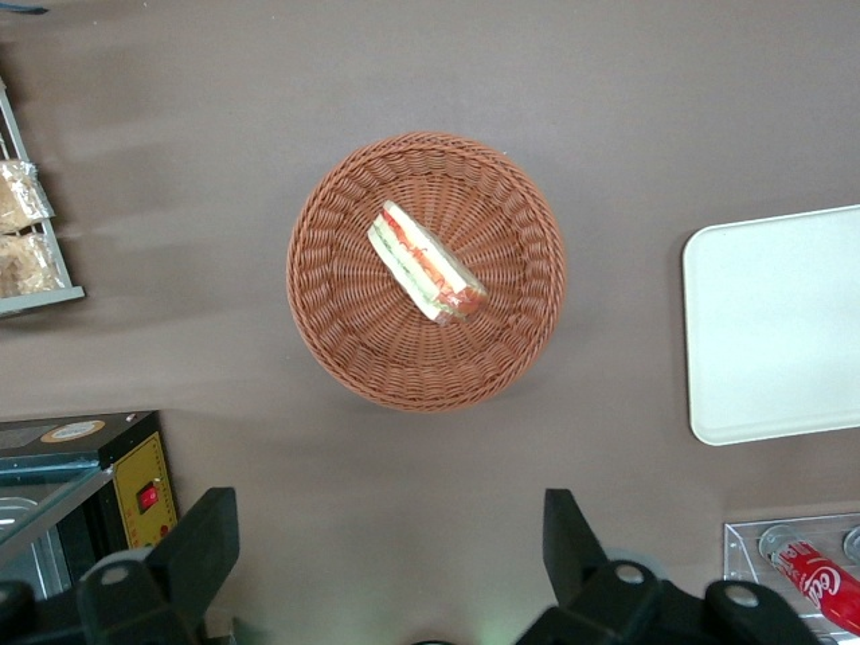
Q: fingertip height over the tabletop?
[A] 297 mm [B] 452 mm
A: B
